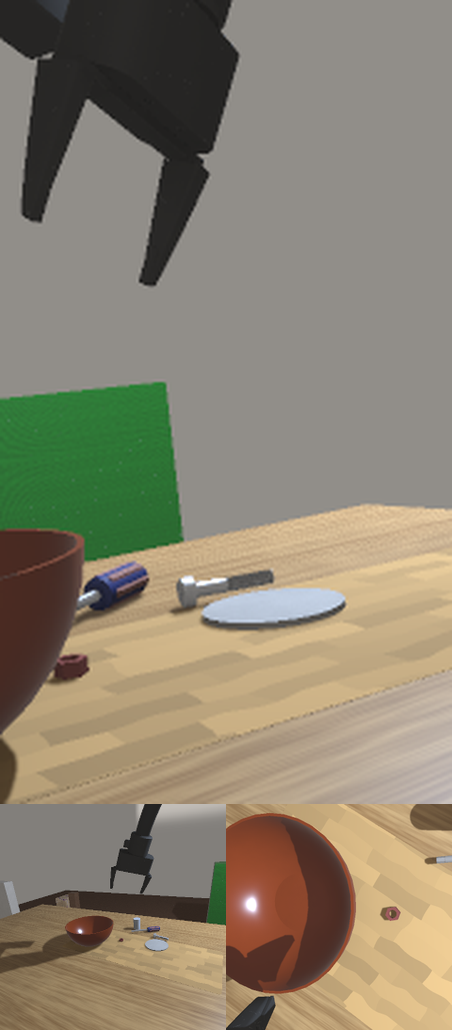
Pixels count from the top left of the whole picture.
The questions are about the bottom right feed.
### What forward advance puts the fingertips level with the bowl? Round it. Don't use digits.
Twenty-five centimetres

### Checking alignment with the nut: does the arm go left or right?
Right

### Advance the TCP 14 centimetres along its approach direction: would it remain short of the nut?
Yes

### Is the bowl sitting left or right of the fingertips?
Left

